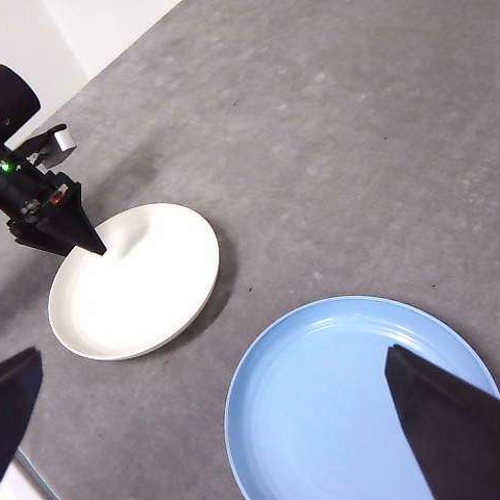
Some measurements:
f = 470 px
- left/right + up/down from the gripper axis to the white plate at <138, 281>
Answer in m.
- It's 0.08 m to the left and 0.15 m down in the gripper's frame.
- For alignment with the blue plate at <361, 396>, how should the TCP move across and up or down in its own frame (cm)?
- To center the blue plate at <361, 396> on the tool axis, the gripper moves 12 cm to the right and 17 cm down.
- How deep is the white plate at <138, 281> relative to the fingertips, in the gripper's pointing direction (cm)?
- The white plate at <138, 281>: 37 cm.
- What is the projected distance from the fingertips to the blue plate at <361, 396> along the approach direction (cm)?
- 20 cm ahead.
